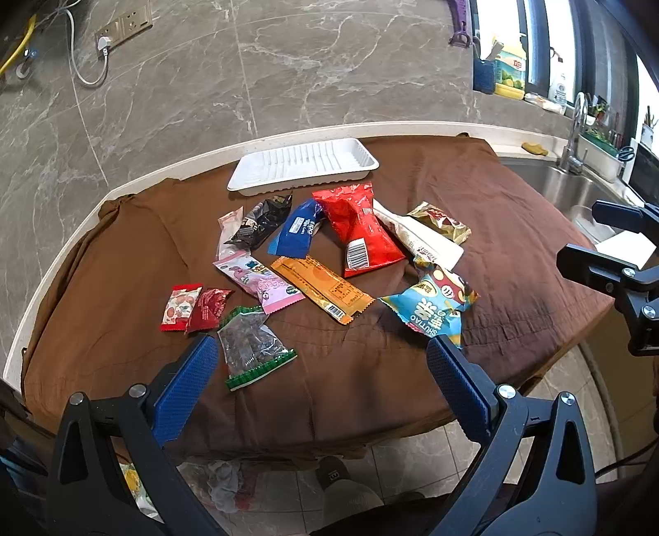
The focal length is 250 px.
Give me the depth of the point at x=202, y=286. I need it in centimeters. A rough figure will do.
28 centimeters.
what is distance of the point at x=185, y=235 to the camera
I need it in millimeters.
361 millimeters.
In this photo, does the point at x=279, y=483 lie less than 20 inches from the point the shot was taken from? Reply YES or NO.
NO.
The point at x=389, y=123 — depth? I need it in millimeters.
547 millimeters.
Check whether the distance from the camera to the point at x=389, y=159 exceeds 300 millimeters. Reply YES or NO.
YES.
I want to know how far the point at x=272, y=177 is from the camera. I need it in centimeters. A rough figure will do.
48 centimeters.
